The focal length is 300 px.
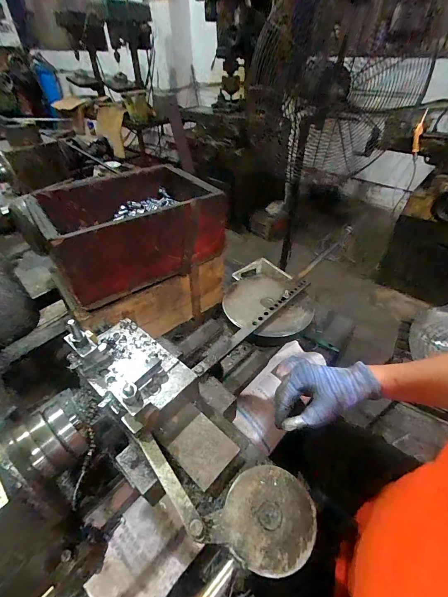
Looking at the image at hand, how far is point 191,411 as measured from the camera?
436 millimetres

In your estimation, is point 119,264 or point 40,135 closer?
point 119,264

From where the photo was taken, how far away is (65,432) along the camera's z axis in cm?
33.1

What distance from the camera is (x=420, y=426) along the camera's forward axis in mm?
556

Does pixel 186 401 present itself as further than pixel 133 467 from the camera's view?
Yes

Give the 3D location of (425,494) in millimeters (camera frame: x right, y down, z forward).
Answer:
(187, 181, 274)

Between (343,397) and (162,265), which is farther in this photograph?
(162,265)

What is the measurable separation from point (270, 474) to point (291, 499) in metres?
0.034

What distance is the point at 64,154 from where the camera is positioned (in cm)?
114.7

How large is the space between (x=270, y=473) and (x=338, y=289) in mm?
1864

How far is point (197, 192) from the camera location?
0.782 m

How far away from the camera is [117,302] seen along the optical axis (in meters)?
0.600

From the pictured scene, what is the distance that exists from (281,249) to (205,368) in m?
2.103

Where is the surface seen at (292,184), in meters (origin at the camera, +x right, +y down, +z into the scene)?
(0.491, -0.821, 2.121)

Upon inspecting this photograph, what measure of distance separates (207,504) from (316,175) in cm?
257.5

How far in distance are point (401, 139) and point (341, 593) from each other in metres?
1.995

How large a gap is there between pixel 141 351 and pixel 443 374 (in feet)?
1.378

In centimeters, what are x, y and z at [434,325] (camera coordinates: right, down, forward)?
(60.4, 7.7, 84.8)

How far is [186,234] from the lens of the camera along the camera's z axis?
2.029 feet

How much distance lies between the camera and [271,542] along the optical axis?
313mm

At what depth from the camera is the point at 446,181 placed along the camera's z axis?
1617mm

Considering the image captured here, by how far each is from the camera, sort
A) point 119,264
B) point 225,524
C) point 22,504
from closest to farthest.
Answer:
point 22,504, point 225,524, point 119,264

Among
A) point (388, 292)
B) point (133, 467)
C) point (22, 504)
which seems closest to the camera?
point (22, 504)
